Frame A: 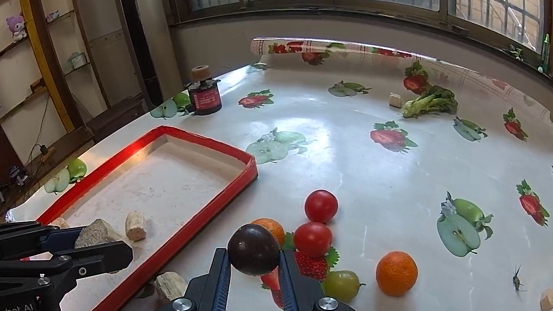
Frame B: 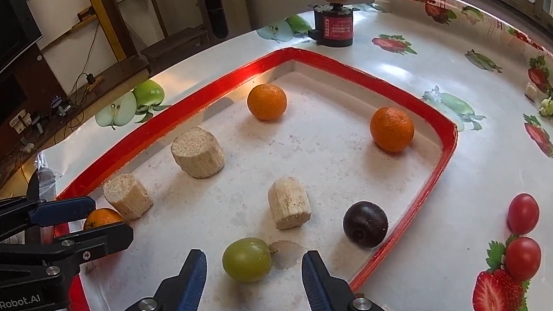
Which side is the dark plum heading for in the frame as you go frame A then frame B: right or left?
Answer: right
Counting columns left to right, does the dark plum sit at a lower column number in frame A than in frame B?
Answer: yes
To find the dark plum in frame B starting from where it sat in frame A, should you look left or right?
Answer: right
